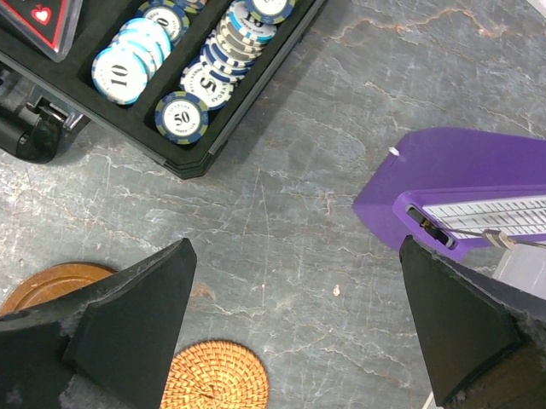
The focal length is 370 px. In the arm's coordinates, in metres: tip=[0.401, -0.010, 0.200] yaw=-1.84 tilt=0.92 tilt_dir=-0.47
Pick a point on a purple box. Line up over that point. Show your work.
Purple box: pixel (496, 183)
Spot straight below the gripper: (246, 225)
Offset right in the image ≈ 0.134 m
Offset up in the image ≈ 0.031 m
Image right, in the arm's axes = (cos(yaw), sin(yaw)) = (cos(-1.84), sin(-1.84)) = (-0.266, -0.964)
Image up, in the arm's axes = (-sin(yaw), cos(yaw)) = (0.964, -0.266)
Move = offset right * image right + offset up * image up = 0.134 * (-0.266, -0.964) + 0.031 * (0.964, -0.266) = (-0.006, -0.137) m
New position = tip + move = (0.401, -0.010) + (-0.006, -0.137) = (0.395, -0.147) m
Length of the move = sqrt((-0.006)^2 + (-0.137)^2) = 0.137 m
Lined up to begin with (within 0.02 m)? 0.137 >= 0.02, so no
